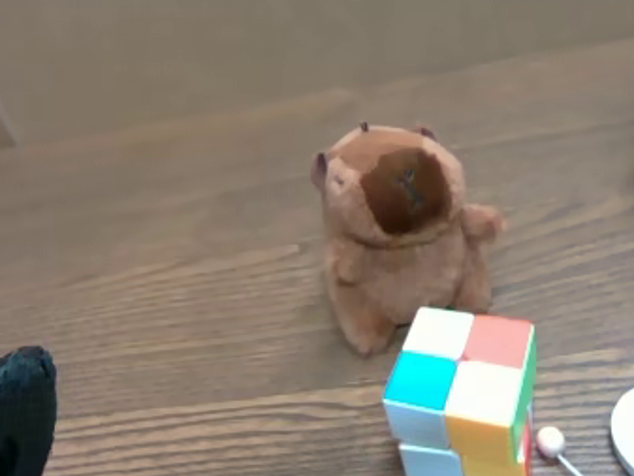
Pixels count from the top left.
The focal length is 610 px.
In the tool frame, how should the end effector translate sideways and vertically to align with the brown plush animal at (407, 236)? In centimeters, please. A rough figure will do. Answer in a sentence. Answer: The sideways and vertical offset from the gripper's axis to the brown plush animal at (407, 236) is 2 cm to the right and 8 cm down.
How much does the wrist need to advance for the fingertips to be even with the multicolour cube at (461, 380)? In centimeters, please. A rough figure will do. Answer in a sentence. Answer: Looking down the gripper's axis, the fingertips are behind the multicolour cube at (461, 380) by 10 cm.
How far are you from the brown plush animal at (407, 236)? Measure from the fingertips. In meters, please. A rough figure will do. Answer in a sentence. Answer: The brown plush animal at (407, 236) sits 0.18 m from the gripper's fingertips.
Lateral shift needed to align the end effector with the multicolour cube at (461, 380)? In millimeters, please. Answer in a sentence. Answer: Compared with the fingertips, the multicolour cube at (461, 380) sits off to the side by 40 mm to the right.
